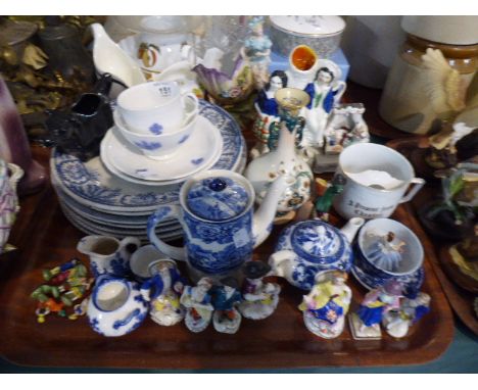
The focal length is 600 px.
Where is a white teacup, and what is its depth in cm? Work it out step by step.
Pixel: (375, 192)
Endpoints: (334, 198), (413, 168)
Apparent span = √((413 − 334)² + (198 − 168)²) = 85 px
Physical span ≈ 11.5 cm
Depth = focal length × physical span ÷ apparent span = 600 × 11.5 ÷ 85 = 81.2 cm
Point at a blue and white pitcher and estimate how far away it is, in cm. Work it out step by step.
Pixel: (218, 222)
Endpoints: (162, 252), (292, 178)
Apparent span = √((292 − 162)² + (252 − 178)²) = 150 px
Physical span ≈ 16.9 cm
Depth = focal length × physical span ÷ apparent span = 600 × 16.9 ÷ 150 = 67.6 cm
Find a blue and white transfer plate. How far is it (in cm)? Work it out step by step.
Pixel: (132, 194)
Endpoints: (66, 194), (244, 143)
Apparent span = √((244 − 66)² + (194 − 143)²) = 185 px
Physical span ≈ 24.2 cm
Depth = focal length × physical span ÷ apparent span = 600 × 24.2 ÷ 185 = 78.5 cm
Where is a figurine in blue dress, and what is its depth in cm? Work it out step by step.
Pixel: (267, 111)
Endpoints: (255, 157), (277, 70)
Apparent span = √((277 − 255)² + (157 − 70)²) = 90 px
Physical span ≈ 12.9 cm
Depth = focal length × physical span ÷ apparent span = 600 × 12.9 ÷ 90 = 86.0 cm
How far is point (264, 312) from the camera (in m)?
0.731
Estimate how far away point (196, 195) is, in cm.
66.6
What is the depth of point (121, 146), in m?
0.825
